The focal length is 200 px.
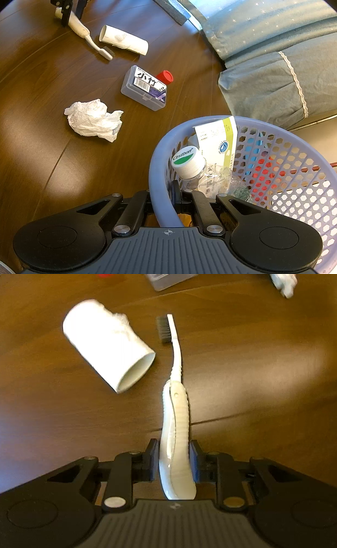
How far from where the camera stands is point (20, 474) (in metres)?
0.206

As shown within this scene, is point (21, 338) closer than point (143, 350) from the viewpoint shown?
No

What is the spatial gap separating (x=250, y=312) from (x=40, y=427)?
25.3 cm

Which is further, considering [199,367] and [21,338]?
[21,338]

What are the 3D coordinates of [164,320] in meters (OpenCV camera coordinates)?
(-0.005, -0.086, 0.178)

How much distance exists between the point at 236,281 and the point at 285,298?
0.054 metres

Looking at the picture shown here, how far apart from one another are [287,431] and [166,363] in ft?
0.398

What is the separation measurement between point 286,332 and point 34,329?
1.026ft

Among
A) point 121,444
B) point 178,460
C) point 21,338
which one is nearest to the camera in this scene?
point 178,460

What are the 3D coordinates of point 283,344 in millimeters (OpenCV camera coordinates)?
(102, -59, 151)

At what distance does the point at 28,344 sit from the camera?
225mm

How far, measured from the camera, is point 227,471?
0.274 ft

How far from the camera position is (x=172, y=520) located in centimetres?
5.6

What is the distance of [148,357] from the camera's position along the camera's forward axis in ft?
0.556

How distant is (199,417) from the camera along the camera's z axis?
0.537ft

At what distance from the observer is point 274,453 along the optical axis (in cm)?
14.9

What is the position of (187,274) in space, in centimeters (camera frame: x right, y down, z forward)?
(1.7, -14.0, 17.4)

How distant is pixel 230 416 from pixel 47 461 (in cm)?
19.9

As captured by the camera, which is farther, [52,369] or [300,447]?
[52,369]

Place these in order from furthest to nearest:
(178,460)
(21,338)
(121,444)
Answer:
(21,338) > (121,444) > (178,460)

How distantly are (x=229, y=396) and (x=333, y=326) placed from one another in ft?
0.458

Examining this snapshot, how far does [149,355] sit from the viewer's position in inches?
6.60

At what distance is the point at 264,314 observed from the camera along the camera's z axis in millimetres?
158
